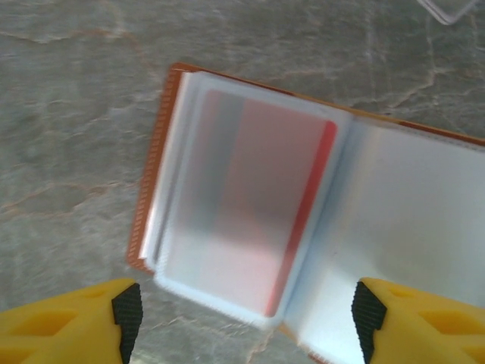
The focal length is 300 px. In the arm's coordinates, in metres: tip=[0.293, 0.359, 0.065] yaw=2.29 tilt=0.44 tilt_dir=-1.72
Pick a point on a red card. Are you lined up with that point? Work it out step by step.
Red card: at (265, 220)
Where the gripper would land: (267, 256)
Gap right in the picture ≈ -0.001 m
Gap up in the picture ≈ 0.016 m
Picture right, in the arm's axes = (cos(yaw), sin(yaw)) = (cos(2.29), sin(2.29)) = (-0.659, 0.752)
Picture up, in the arm's axes = (-sin(yaw), cos(yaw)) = (-0.752, -0.659)
Move = gap right · picture right + gap up · picture up = -0.001 · (-0.659, 0.752) + 0.016 · (-0.752, -0.659) = (-0.011, -0.011) m
Target = tip + move = (0.293, 0.359) + (-0.011, -0.011) = (0.282, 0.348) m
Length of the move = √((-0.011)² + (-0.011)²) = 0.016 m
Lined up (within 0.02 m)? 0.016 < 0.02, so yes
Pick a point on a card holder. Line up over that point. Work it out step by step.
Card holder: at (170, 152)
Where the gripper would land: (267, 256)
Gap right in the picture ≈ -0.049 m
Gap up in the picture ≈ 0.043 m
Picture right, in the arm's axes = (cos(yaw), sin(yaw)) = (cos(2.29), sin(2.29)) = (-0.659, 0.752)
Picture up, in the arm's axes = (-sin(yaw), cos(yaw)) = (-0.752, -0.659)
Move = gap right · picture right + gap up · picture up = -0.049 · (-0.659, 0.752) + 0.043 · (-0.752, -0.659) = (0.000, -0.065) m
Target = tip + move = (0.293, 0.359) + (0.000, -0.065) = (0.293, 0.294) m
Length of the move = √(0.000² + (-0.065)²) = 0.065 m
Already lined up (within 0.02 m)? 0.065 ≥ 0.02, so no
